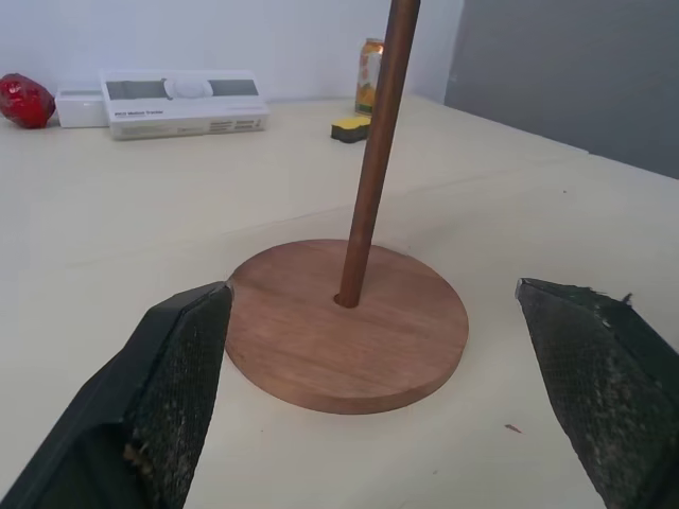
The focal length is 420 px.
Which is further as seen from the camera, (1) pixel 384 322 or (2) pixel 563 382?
(1) pixel 384 322

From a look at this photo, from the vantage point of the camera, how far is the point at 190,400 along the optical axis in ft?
0.243

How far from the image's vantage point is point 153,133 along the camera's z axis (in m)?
0.541

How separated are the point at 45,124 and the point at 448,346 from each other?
0.587m

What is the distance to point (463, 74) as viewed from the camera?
3.058ft

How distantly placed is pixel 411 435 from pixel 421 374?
0.032m

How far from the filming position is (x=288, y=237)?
1.145ft

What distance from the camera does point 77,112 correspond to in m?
0.550

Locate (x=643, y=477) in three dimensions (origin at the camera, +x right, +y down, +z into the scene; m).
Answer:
(0.045, 0.033, 0.062)

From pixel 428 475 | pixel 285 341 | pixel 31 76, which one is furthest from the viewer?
pixel 31 76

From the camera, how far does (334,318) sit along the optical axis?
0.249 meters

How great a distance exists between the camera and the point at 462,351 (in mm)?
239

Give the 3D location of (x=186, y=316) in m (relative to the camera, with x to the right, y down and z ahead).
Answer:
(-0.027, 0.011, 0.075)

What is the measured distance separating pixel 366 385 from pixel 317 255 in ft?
0.394

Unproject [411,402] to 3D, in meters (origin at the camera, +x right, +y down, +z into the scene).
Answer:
(0.036, 0.074, 0.214)

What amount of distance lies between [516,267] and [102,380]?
0.331m

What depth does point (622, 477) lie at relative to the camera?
0.217 ft

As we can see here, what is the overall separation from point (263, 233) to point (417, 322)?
0.156 m

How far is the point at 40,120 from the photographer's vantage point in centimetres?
53.6

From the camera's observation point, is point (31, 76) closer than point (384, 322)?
No

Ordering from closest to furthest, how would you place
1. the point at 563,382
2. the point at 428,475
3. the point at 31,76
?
the point at 563,382, the point at 428,475, the point at 31,76

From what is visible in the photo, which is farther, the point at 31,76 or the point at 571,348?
the point at 31,76
